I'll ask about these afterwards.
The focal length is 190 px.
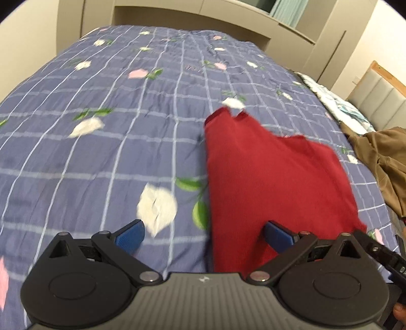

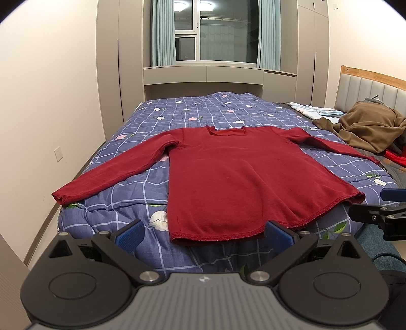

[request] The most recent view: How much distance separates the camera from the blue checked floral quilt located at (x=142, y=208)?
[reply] 12.3 inches
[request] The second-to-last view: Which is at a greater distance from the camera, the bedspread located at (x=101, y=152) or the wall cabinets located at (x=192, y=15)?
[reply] The wall cabinets
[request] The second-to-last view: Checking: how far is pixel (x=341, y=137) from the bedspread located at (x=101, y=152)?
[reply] 24.4 inches
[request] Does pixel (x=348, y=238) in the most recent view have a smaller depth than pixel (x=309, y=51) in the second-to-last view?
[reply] Yep
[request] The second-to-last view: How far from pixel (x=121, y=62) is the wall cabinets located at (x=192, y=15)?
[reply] 51.9 inches
